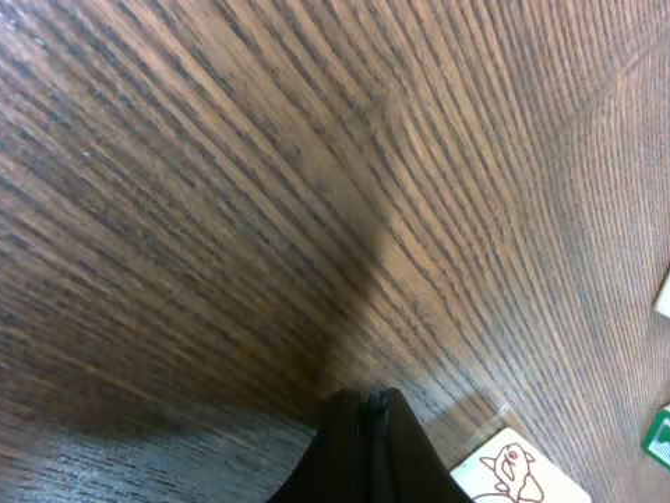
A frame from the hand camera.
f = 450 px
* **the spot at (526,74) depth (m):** 0.085
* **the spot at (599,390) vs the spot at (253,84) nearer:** spot at (253,84)
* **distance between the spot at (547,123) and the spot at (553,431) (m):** 0.120
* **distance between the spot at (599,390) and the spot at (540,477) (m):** 0.064
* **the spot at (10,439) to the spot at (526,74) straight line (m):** 0.103
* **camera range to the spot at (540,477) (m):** 0.123
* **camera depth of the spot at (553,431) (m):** 0.160
